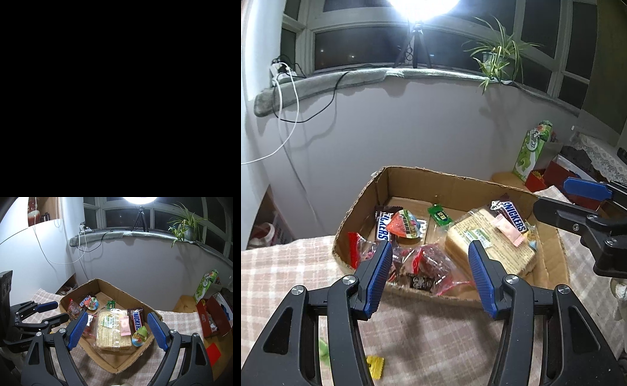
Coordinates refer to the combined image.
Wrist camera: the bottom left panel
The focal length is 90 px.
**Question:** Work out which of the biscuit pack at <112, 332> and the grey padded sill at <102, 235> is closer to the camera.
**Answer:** the biscuit pack

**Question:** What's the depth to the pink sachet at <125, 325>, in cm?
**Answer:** 19.3 centimeters

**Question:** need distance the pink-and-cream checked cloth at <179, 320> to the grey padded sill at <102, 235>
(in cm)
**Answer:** 59.3 centimeters

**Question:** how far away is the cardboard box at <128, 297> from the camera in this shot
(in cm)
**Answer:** 24.7 centimeters

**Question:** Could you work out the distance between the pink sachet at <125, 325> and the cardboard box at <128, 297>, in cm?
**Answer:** 8.2 centimeters

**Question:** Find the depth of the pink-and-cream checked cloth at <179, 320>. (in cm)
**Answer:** 22.1 centimeters

